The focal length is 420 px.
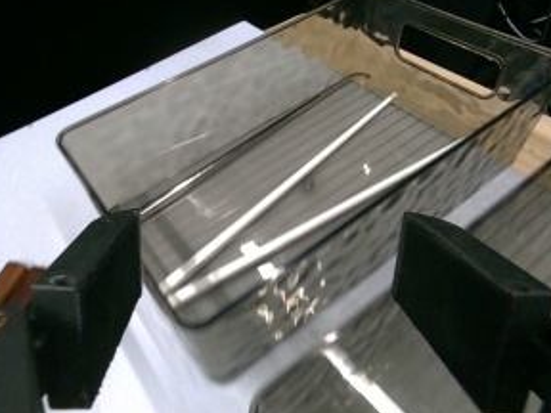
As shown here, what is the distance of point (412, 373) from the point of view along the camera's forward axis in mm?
215

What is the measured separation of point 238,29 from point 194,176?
8.49 inches

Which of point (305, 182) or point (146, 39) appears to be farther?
point (146, 39)

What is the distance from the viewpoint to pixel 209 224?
27.7 cm

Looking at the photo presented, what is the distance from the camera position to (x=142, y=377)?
21.4cm

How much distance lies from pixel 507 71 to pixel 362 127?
0.10m

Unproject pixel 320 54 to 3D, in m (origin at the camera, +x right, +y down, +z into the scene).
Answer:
(0.035, -0.122, 0.340)

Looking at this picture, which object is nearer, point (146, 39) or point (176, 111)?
point (176, 111)

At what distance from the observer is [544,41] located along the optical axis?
4.304 feet

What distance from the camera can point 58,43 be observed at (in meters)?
0.49

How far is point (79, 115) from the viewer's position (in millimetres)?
360

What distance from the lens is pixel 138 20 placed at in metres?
0.56

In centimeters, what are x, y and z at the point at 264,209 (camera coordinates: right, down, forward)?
(-0.8, 0.2, 28.1)

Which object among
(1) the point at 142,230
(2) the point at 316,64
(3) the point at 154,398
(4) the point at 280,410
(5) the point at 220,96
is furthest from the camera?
(2) the point at 316,64

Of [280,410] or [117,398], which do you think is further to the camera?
[117,398]

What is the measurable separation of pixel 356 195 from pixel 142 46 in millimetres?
443

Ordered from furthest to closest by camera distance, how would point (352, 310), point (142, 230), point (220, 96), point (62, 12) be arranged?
point (62, 12), point (220, 96), point (142, 230), point (352, 310)

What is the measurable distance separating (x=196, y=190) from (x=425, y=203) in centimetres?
15.2

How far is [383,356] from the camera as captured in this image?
22.0 cm

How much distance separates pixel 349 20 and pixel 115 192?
0.23m

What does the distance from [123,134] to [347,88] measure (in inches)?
7.79

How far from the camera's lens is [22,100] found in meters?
0.49

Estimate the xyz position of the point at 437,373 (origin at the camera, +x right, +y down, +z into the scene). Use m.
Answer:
(0.079, 0.083, 0.215)
